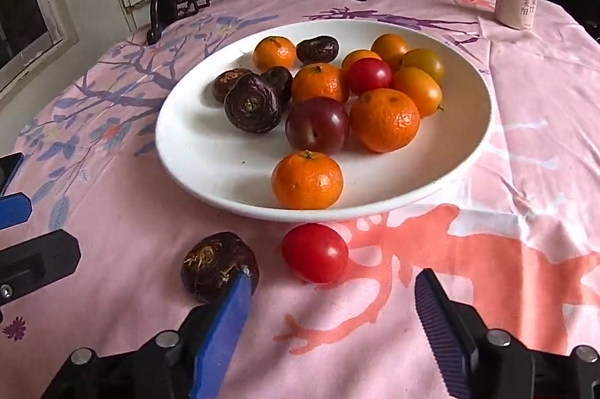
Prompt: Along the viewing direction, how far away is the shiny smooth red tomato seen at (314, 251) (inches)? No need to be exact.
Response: 6 in.

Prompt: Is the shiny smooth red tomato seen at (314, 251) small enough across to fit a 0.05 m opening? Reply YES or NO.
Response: YES.

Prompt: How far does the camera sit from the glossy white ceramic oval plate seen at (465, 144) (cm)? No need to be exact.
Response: 19 cm.

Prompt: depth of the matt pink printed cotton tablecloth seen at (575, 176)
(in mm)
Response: 189 mm.

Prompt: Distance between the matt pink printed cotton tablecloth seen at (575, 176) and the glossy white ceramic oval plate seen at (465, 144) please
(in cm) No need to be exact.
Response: 10 cm.

